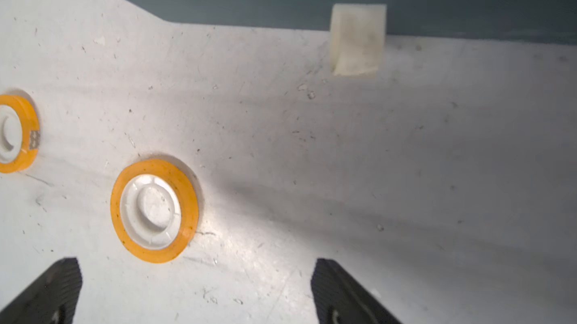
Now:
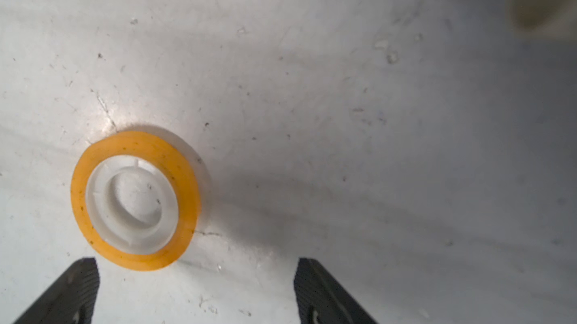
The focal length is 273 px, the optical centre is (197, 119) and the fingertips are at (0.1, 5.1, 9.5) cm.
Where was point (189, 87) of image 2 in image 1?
[186, 126]
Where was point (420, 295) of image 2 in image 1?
[370, 276]
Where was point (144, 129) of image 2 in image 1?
[158, 157]
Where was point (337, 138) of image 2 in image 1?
[285, 153]
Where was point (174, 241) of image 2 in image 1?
[178, 238]
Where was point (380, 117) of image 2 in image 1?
[311, 135]
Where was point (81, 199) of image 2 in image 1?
[117, 209]
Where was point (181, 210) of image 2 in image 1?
[182, 213]
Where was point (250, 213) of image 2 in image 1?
[233, 214]
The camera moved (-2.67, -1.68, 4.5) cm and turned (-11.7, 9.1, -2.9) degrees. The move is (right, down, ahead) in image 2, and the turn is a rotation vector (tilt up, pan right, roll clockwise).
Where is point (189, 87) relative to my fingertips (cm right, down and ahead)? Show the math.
Same point in image 1: (186, 126)
Lens distortion: small
With the camera's turn undone = (186, 126) rotated by (11.7, -9.1, 2.9) degrees = (142, 67)
Shift in x = 142 − 189 = -47 px
Pixels from centre = 142 − 197 = -55 px
Depth = (focal length × move right − pixels from centre × move ahead) ÷ shift = (273 × (-2.67) − (-55) × 4.5) ÷ (-47) = (-728.91 − (-247.5)) ÷ (-47) = -481.41 ÷ (-47) = 10.2 cm
Right of the camera = (x − centre x) × depth ÷ focal length = (189 − 197) × 10.2 ÷ 273 = -0.3 cm
Down from the camera = (y − centre y) × depth ÷ focal length = (87 − 119) × 10.2 ÷ 273 = -1.2 cm
From the fingertips = (right, down, depth) − fingertips = (-0.3, -1.2, 10.2) − (0.1, 5.1, 9.5) = (-0.4, -6.3, 0.7) cm
Would the fingertips close on that exact spot? no
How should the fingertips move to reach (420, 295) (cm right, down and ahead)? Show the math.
Same point in image 1: (370, 276)
Lens distortion: small
With the camera's turn undone = (370, 276) rotated by (11.7, -9.1, 2.9) degrees = (297, 206)
Shift in x = 297 − 420 = -123 px
Pixels from centre = 297 − 197 = 100 px
Depth = (focal length × move right − pixels from centre × move ahead) ÷ shift = (273 × (-2.67) − 100 × 4.5) ÷ (-123) = (-728.91 − 450) ÷ (-123) = -1178.91 ÷ (-123) = 9.6 cm
Right of the camera ≈ 7.9 cm
Down from the camera ≈ 5.8 cm
From the fingertips = (right, down, depth) − fingertips = (7.9, 5.8, 9.6) − (0.1, 5.1, 9.5) = (7.8, 0.7, 0.1) cm
Would the fingertips close on that exact spot? no
